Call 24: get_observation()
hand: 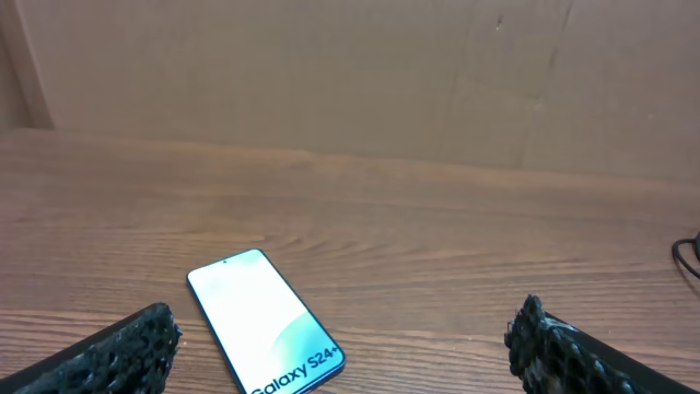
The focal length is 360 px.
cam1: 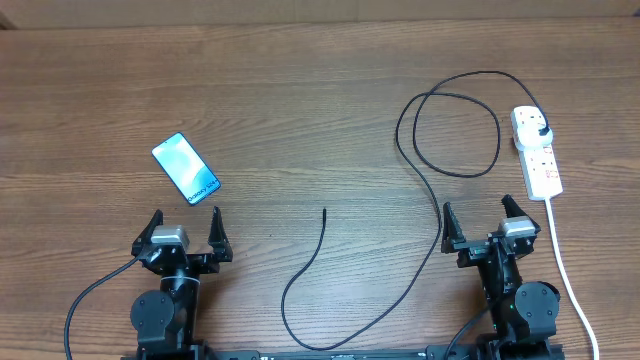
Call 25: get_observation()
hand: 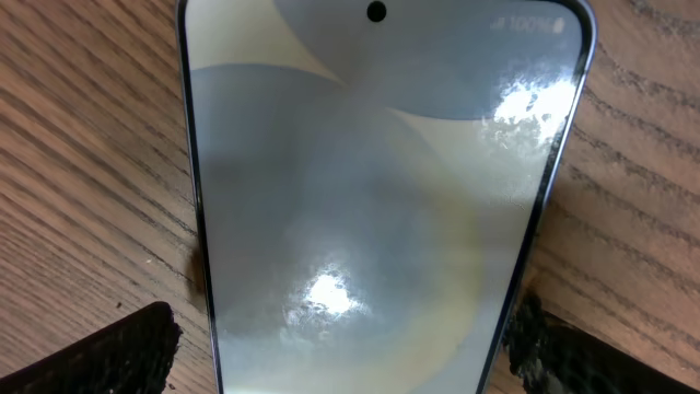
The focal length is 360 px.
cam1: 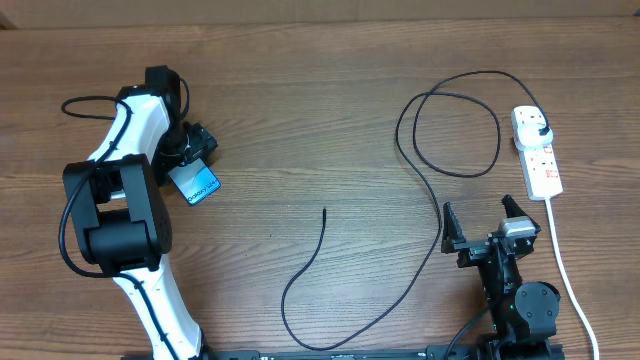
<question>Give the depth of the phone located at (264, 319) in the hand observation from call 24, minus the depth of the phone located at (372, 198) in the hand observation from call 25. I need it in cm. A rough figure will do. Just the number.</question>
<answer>21</answer>
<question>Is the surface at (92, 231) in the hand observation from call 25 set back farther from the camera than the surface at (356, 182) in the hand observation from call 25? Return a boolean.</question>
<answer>True</answer>
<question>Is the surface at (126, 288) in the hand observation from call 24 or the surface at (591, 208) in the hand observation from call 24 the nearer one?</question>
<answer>surface at (126, 288) in the hand observation from call 24</answer>
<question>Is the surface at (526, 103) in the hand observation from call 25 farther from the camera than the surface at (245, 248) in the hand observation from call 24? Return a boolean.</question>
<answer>False</answer>
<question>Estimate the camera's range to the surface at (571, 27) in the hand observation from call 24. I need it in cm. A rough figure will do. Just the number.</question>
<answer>53</answer>
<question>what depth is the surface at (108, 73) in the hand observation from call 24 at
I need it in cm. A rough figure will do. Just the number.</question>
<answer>56</answer>
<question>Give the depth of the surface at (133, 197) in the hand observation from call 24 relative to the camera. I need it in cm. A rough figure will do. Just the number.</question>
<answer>45</answer>
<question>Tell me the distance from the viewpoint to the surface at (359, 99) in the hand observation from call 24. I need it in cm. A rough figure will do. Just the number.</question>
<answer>58</answer>
